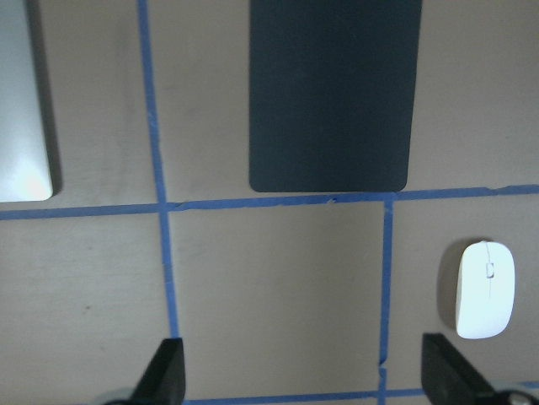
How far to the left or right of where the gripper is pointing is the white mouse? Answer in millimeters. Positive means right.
213

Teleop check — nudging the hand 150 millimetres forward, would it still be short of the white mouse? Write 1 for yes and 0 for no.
1

